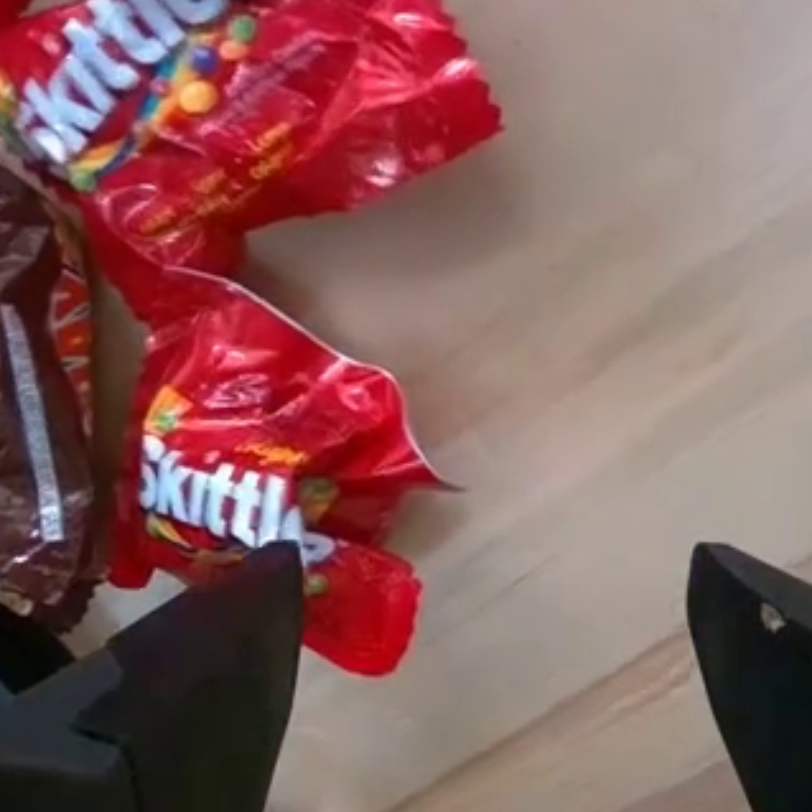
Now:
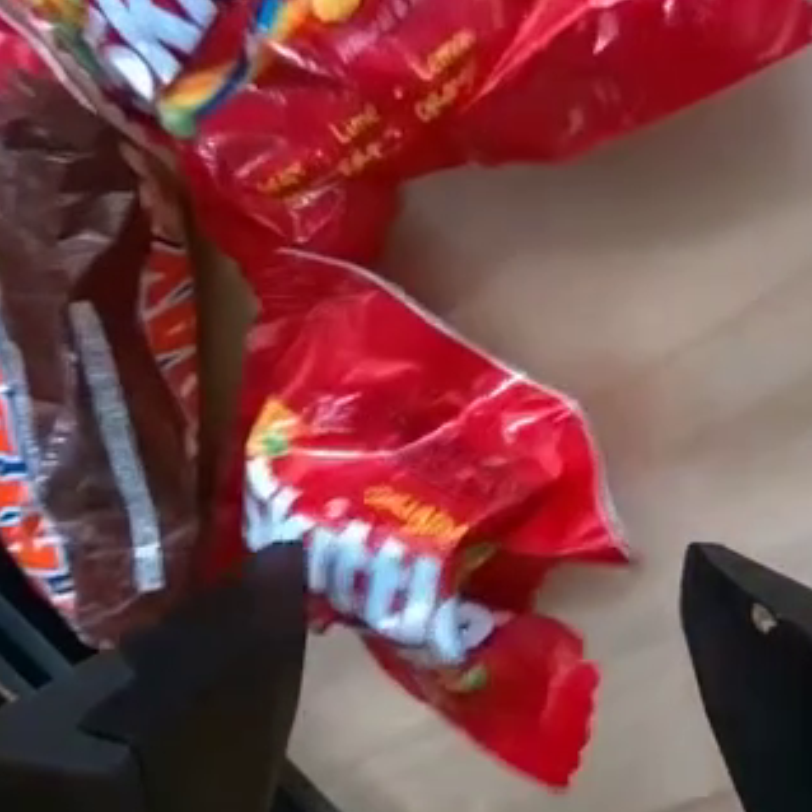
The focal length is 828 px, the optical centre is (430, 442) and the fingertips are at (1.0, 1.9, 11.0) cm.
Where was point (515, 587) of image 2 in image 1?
[348, 523]
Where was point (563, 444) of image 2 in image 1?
[382, 398]
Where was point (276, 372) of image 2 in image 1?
[166, 368]
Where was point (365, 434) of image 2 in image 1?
[237, 407]
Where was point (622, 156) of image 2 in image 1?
[400, 213]
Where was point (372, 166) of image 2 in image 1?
[223, 210]
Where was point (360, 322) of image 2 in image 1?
[232, 322]
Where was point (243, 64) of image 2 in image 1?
[131, 140]
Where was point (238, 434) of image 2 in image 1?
[124, 422]
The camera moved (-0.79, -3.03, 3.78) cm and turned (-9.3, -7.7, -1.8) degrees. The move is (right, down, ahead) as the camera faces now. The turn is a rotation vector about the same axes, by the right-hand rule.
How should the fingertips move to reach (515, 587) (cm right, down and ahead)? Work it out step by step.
Same point in image 1: (348, 523)
Lens distortion: small
With the camera's turn undone = (348, 523) rotated by (9.3, 7.7, 1.8) degrees = (459, 387)
Parallax in y = 387 - 587 = -200 px
Pixels from centre = 387 - 442 = -55 px
Depth = (focal length * move down - pixels from centre * move ahead) / parallax = (828 * (-3.03) - (-55) * 3.78) / (-200) = (-2508.84 - (-207.9)) / (-200) = -2300.94 / (-200) = 11.5 cm
Right of the camera = (x - centre x) * depth / focal length = (515 - 430) * 11.5 / 828 = 1.2 cm
Down from the camera = (y - centre y) * depth / focal length = (587 - 442) * 11.5 / 828 = 2.0 cm
From the fingertips = (right, down, depth) - fingertips = (1.2, 2.0, 11.5) - (1.0, 1.9, 11.0) = (0.2, 0.1, 0.5) cm
Between the fingers? yes
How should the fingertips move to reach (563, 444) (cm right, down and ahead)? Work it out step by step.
Same point in image 1: (382, 398)
Lens distortion: small
With the camera's turn undone = (382, 398) rotated by (9.3, 7.7, 1.8) degrees = (497, 261)
Parallax in y = 261 - 444 = -183 px
Pixels from centre = 261 - 442 = -181 px
Depth = (focal length * move down - pixels from centre * move ahead) / parallax = (828 * (-3.03) - (-181) * 3.78) / (-183) = (-2508.84 - (-684.18)) / (-183) = -1824.66 / (-183) = 10.0 cm
Right of the camera = (x - centre x) * depth / focal length = (563 - 430) * 10.0 / 828 = 1.6 cm
Down from the camera = (y - centre y) * depth / focal length = (444 - 442) * 10.0 / 828 = 0.0 cm
From the fingertips = (right, down, depth) - fingertips = (1.6, 0.0, 10.0) - (1.0, 1.9, 11.0) = (0.6, -1.9, -1.0) cm
Between the fingers? no
